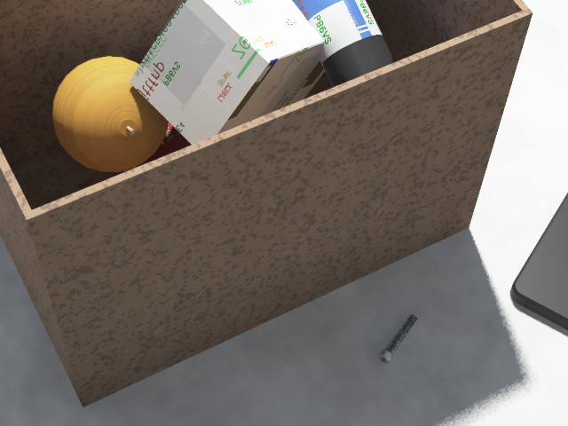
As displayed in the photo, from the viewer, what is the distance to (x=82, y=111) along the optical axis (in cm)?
68.8

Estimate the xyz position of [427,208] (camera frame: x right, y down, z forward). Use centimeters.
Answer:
(9.6, -0.3, 75.0)

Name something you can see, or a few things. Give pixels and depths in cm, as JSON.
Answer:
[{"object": "box", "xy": [229, 64], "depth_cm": 65.1}]

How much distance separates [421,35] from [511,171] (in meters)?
0.147

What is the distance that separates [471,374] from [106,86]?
0.994 ft

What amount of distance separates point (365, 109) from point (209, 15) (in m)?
0.109

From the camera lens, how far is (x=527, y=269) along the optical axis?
2.547 ft

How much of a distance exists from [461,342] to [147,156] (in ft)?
0.802

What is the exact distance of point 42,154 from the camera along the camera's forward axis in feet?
2.707

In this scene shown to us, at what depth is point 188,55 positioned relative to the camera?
0.663 metres

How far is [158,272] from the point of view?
2.103ft

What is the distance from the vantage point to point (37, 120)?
0.794m

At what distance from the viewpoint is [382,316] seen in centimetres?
76.7

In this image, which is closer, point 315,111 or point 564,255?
point 315,111

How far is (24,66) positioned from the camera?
746 millimetres

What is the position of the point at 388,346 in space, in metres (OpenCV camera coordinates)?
(0.069, 0.089, 0.746)

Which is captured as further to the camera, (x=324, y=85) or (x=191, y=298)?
(x=324, y=85)
